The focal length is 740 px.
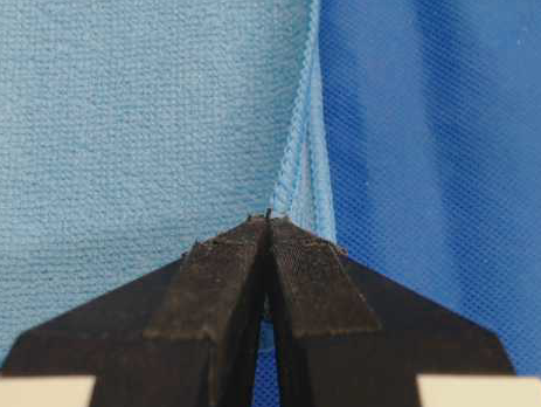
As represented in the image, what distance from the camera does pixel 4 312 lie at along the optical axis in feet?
0.594

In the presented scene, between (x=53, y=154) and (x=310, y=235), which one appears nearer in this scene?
(x=310, y=235)

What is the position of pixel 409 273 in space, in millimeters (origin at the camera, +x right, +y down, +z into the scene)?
(36, 18, 193)

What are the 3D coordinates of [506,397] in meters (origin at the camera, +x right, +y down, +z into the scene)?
(0.028, 0.023, 0.088)

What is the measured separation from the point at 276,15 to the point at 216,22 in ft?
0.054

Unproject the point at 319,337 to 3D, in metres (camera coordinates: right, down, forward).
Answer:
(0.006, 0.017, 0.093)

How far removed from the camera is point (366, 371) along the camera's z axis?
3.54 inches

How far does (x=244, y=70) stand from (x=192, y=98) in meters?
0.016

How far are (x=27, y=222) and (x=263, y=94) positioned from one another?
0.227 feet

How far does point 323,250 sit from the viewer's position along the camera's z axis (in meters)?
0.135

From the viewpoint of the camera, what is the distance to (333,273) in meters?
0.122

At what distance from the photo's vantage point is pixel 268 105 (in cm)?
19.6

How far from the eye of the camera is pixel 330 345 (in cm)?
9.2

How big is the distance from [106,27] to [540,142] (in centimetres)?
12.1

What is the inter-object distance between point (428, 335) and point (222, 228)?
9.9 cm

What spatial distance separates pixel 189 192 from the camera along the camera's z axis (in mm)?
191

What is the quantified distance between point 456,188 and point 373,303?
0.099 meters

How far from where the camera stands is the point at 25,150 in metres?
0.193

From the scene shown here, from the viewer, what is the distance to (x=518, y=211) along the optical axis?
19.7cm

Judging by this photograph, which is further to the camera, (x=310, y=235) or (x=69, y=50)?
(x=69, y=50)

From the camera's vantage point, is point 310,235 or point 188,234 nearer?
point 310,235
